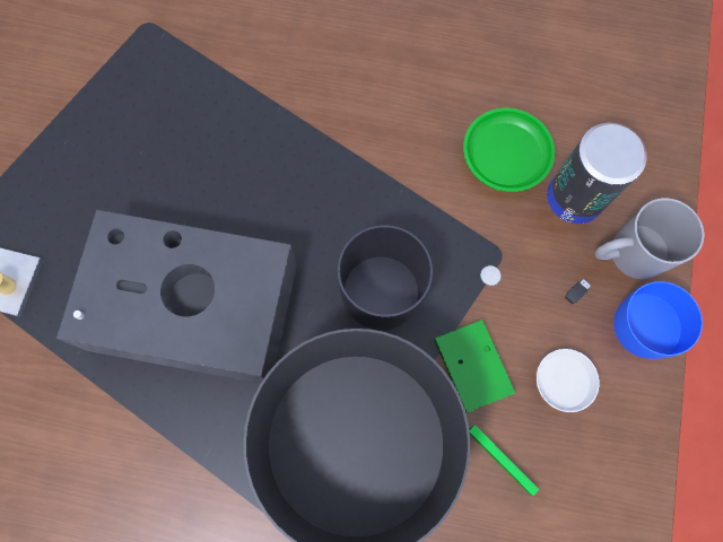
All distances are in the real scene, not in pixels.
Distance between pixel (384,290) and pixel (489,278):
0.117 m
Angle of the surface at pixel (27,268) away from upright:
89°
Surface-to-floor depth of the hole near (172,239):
0.028 m
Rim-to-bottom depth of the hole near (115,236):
0.016 m
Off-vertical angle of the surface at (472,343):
90°
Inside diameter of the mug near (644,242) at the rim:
0.066 m
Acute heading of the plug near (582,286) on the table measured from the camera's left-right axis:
44°
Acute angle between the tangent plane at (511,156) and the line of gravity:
90°
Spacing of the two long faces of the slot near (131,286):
0.011 m
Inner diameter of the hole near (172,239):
0.019 m
